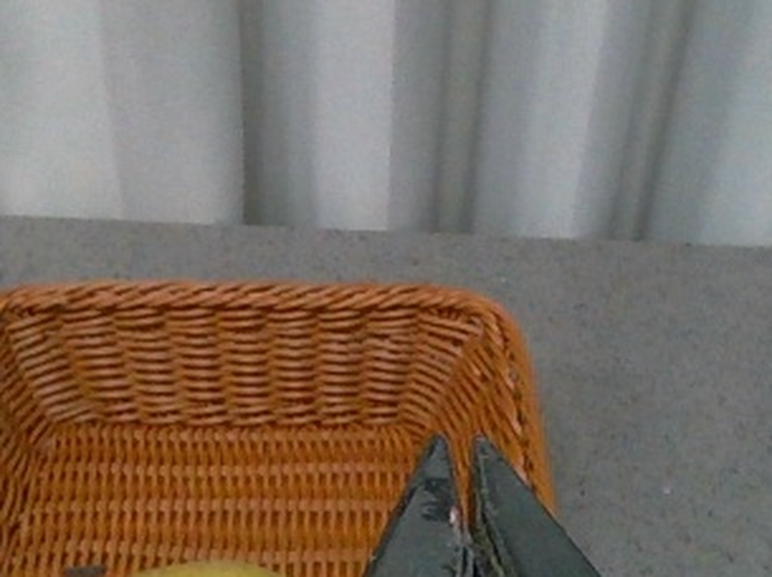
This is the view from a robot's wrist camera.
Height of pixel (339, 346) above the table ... 5.0 centimetres
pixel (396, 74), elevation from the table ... 10.6 centimetres
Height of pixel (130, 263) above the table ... 0.0 centimetres
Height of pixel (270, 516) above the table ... 1.6 centimetres
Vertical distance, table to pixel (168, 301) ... 7.0 centimetres
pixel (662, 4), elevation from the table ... 14.2 centimetres
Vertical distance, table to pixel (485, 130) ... 5.6 centimetres
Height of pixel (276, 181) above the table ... 2.2 centimetres
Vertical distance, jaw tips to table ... 26.0 centimetres
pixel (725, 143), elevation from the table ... 6.0 centimetres
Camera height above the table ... 33.2 centimetres
